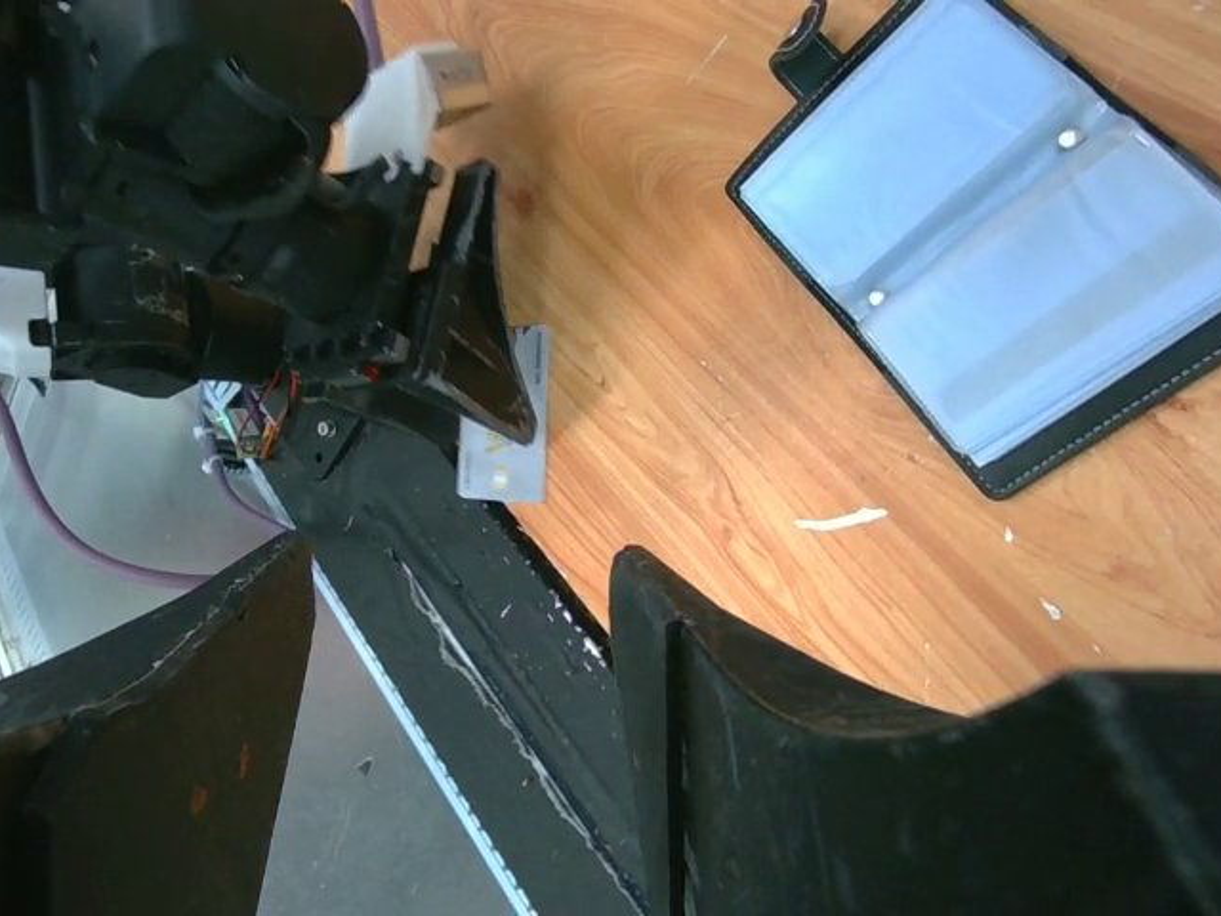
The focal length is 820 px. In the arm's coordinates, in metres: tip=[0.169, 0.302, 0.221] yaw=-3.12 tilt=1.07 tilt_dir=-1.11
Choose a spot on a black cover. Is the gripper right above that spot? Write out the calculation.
Black cover: at (1216, 352)
Where the gripper would land: (819, 513)
Offset right in the picture ≈ 0.115 m
Offset up in the picture ≈ 0.048 m
Picture right, in the arm's axes = (cos(yaw), sin(yaw)) = (cos(-3.12), sin(-3.12)) = (-1.000, -0.022)
Picture up, in the arm's axes = (-sin(yaw), cos(yaw)) = (0.022, -1.000)
Move = offset right × picture right + offset up × picture up = 0.115 × (-1.000, -0.022) + 0.048 × (0.022, -1.000) = (-0.114, -0.051) m
Goal = tip + move = (0.169, 0.302) + (-0.114, -0.051) = (0.055, 0.251) m
Length of the move = √((-0.114)² + (-0.051)²) = 0.125 m
Lined up (within 0.02 m)? 0.125 ≥ 0.02, so no
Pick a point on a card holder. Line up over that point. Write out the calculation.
Card holder: at (1031, 256)
Where the gripper would land: (819, 513)
Offset right in the picture ≈ 0.072 m
Offset up in the picture ≈ 0.082 m
Picture right, in the arm's axes = (cos(yaw), sin(yaw)) = (cos(-3.12), sin(-3.12)) = (-1.000, -0.022)
Picture up, in the arm's axes = (-sin(yaw), cos(yaw)) = (0.022, -1.000)
Move = offset right × picture right + offset up × picture up = 0.072 × (-1.000, -0.022) + 0.082 × (0.022, -1.000) = (-0.070, -0.084) m
Goal = tip + move = (0.169, 0.302) + (-0.070, -0.084) = (0.099, 0.218) m
Length of the move = √((-0.070)² + (-0.084)²) = 0.109 m
Already lined up (within 0.02 m)? 0.109 ≥ 0.02, so no
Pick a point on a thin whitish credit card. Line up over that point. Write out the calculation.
Thin whitish credit card: at (502, 466)
Where the gripper would land: (819, 513)
Offset right in the picture ≈ -0.152 m
Offset up in the picture ≈ 0.020 m
Picture right, in the arm's axes = (cos(yaw), sin(yaw)) = (cos(-3.12), sin(-3.12)) = (-1.000, -0.022)
Picture up, in the arm's axes = (-sin(yaw), cos(yaw)) = (0.022, -1.000)
Move = offset right × picture right + offset up × picture up = -0.152 × (-1.000, -0.022) + 0.020 × (0.022, -1.000) = (0.152, -0.017) m
Goal = tip + move = (0.169, 0.302) + (0.152, -0.017) = (0.321, 0.285) m
Length of the move = √(0.152² + (-0.017)²) = 0.153 m
Already lined up (within 0.02 m)? 0.153 ≥ 0.02, so no
